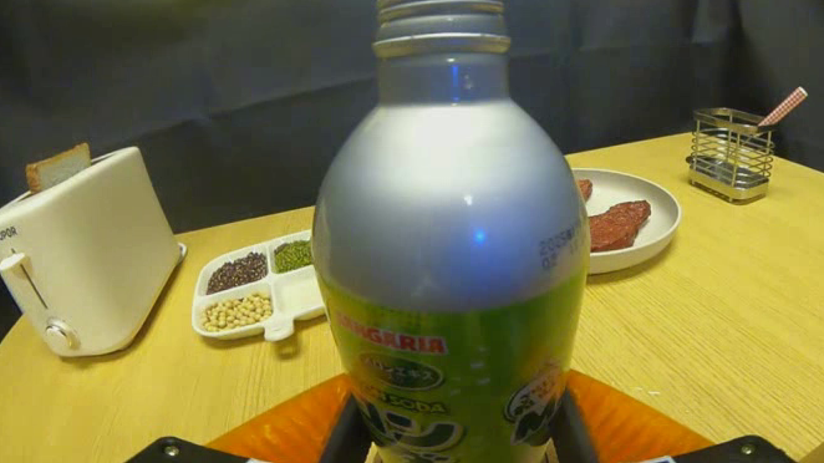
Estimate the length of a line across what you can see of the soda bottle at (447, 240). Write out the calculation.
Physical size ≈ 5.9 cm
Endpoints: (316, 275), (582, 204)
Apparent size = √((582 − 316)² + (275 − 204)²) = 275 px
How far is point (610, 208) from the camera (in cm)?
37.3
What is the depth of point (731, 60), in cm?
70.1
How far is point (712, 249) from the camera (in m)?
0.304
